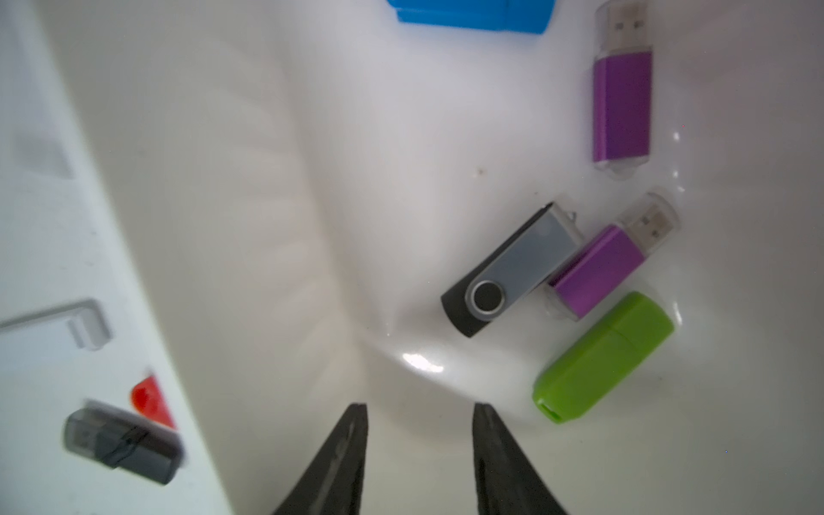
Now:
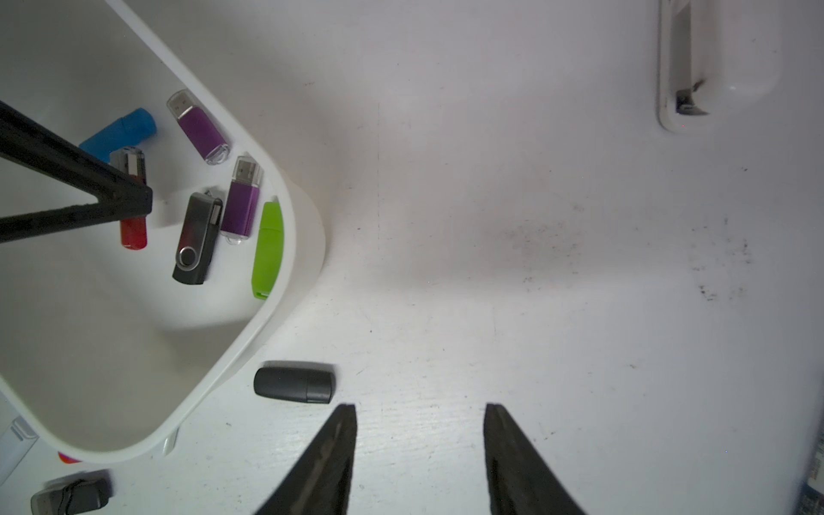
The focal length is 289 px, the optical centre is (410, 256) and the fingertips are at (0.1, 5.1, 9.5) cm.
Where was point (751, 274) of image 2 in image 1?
out of view
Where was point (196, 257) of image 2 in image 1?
[500, 305]
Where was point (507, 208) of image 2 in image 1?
out of view
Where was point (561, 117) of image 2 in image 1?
out of view
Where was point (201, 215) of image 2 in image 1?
[547, 252]
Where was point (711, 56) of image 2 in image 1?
out of view
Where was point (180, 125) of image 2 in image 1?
[597, 68]
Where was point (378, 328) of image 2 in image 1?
out of view
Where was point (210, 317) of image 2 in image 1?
[447, 376]
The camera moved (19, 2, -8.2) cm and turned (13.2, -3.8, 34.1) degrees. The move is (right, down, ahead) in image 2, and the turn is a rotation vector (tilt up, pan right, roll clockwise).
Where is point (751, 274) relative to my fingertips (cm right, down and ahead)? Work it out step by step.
Same point in image 1: out of view, so can't triangulate
Depth ≈ 17.2 cm
Right of the camera = (x - centre x) · depth / focal length = (751 - 410) · 17.2 / 289 = 20.3 cm
Down from the camera = (y - centre y) · depth / focal length = (274 - 256) · 17.2 / 289 = 1.1 cm
From the fingertips = (right, down, depth) - fingertips = (20.3, 1.1, 17.2) - (0.1, 5.1, 9.5) = (20.2, -4.0, 7.7) cm
Is that point where the fingertips would close? no
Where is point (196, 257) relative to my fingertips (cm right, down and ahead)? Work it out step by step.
Same point in image 1: (500, 305)
Lens distortion: small
Corrected for the turn = (500, 305) rotated by (-13.2, 3.8, -34.1) degrees = (558, 305)
Shift in x = 558 - 196 = 362 px
Pixels from centre = 558 - 410 = 148 px
Depth = (focal length · move right - pixels from centre · move ahead) / shift = (289 · 19 - 148 · (-8.2)) / 362 = (5491 - (-1213.6)) / 362 = 6704.6 / 362 = 18.5 cm
Right of the camera = (x - centre x) · depth / focal length = (196 - 410) · 18.5 / 289 = -13.7 cm
Down from the camera = (y - centre y) · depth / focal length = (257 - 256) · 18.5 / 289 = 0.1 cm
From the fingertips = (right, down, depth) - fingertips = (-13.7, 0.1, 18.5) - (0.1, 5.1, 9.5) = (-13.8, -5.0, 9.0) cm
Is that point where the fingertips would close? no
